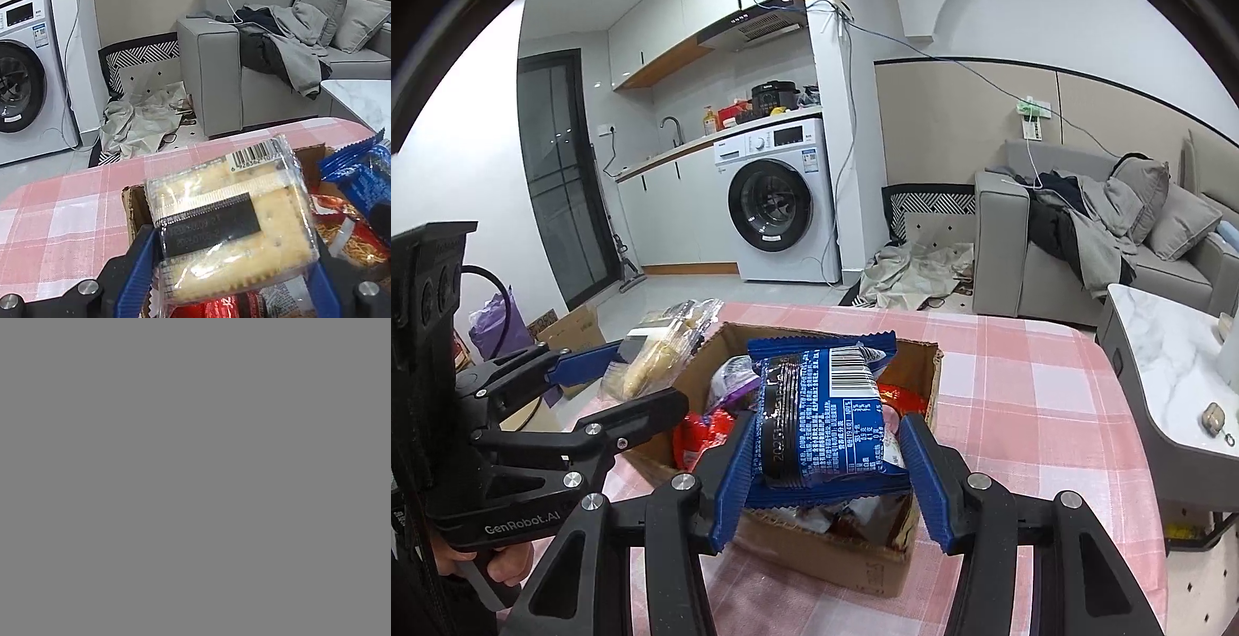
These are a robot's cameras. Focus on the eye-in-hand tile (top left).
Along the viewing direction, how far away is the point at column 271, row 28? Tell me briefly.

I'd estimate 5.1 feet.

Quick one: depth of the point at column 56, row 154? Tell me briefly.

Maybe 5.6 feet.

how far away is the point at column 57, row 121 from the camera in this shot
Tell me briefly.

The point at column 57, row 121 sits about 5.1 feet away.

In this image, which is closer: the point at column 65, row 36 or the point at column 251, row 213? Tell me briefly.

Should be the point at column 251, row 213.

